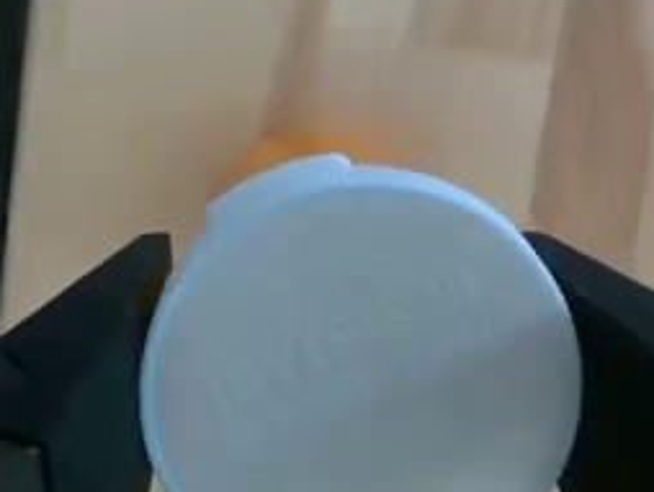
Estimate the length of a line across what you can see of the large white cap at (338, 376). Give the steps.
Actual size: about 4.2 cm
Opposite edges: (153, 330), (573, 435)
Size in the image = sqrt((573 - 153)^2 + (435 - 330)^2) = 433 px
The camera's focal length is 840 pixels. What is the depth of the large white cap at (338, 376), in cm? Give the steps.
Distance = focal length * actual size / size in the image = 840 * 4.2 / 433 = 8.1 cm
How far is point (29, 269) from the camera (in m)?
0.161
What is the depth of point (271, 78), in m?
0.159
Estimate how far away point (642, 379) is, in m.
0.075
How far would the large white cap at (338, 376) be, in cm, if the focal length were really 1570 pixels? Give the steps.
Distance = focal length * actual size / size in the image = 1570 * 4.2 / 433 = 15.2 cm
